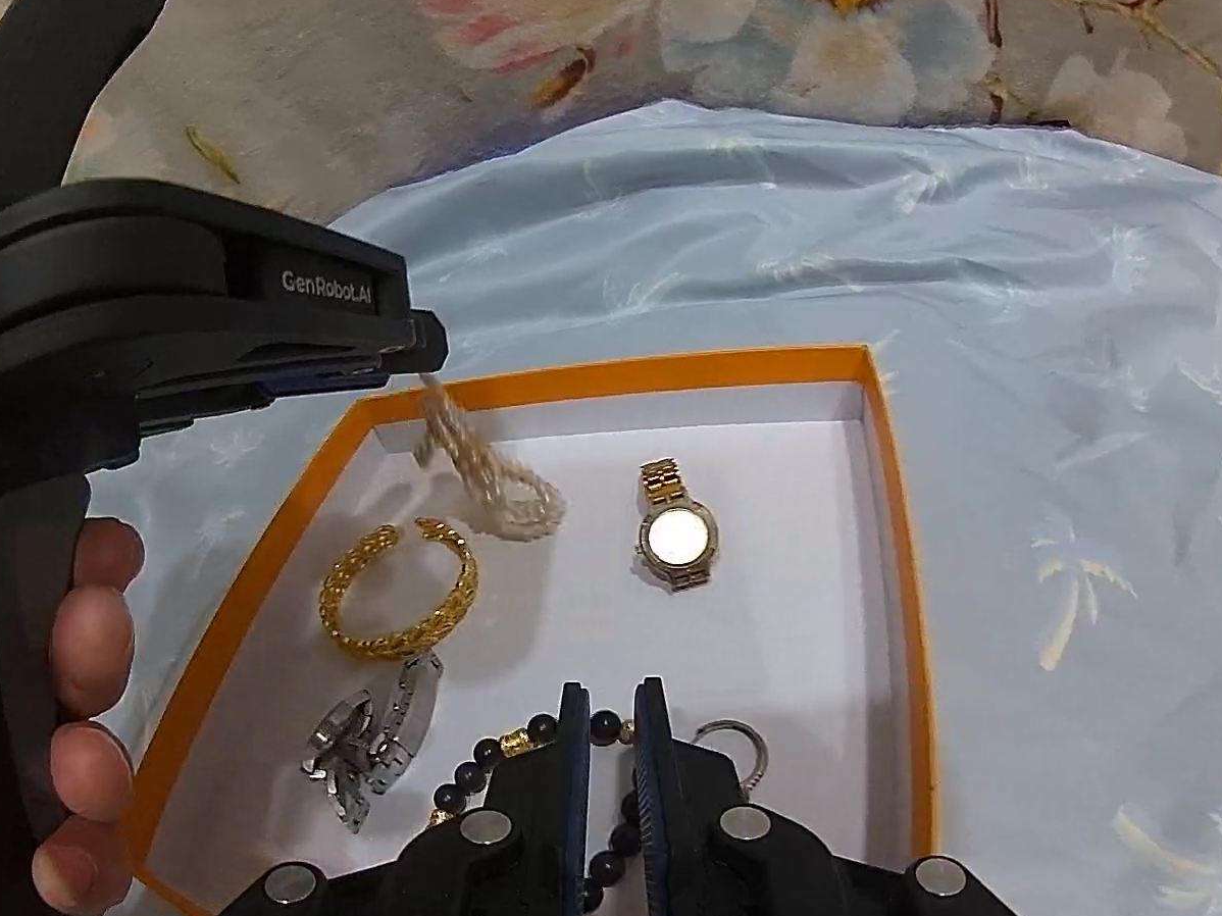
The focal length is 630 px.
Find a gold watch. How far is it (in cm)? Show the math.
Position in the image: (676, 531)
Opposite edges: (642, 523), (716, 526)
Apparent span = sqrt((716 - 642)^2 + (526 - 523)^2) = 74 px
True span: about 2.2 cm
Distance from the camera = focal length * true span / apparent span = 630 * 2.2 / 74 = 18.7 cm
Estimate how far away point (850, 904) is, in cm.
6.6
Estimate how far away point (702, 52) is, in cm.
30.8
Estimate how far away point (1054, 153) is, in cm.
27.0
